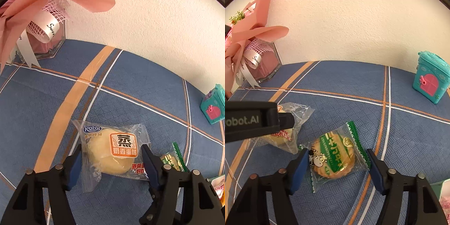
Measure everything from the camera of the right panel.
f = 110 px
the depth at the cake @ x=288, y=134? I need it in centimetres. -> 11.0
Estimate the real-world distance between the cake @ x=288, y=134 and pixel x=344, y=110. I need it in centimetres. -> 8.8
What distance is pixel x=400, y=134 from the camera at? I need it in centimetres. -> 12.4
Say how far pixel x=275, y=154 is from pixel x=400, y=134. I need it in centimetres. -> 18.0
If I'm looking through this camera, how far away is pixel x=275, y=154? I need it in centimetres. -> 13.0
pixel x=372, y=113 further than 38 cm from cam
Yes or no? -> No
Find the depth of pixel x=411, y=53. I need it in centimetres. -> 19.7
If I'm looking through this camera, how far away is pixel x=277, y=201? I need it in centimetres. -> 3.7
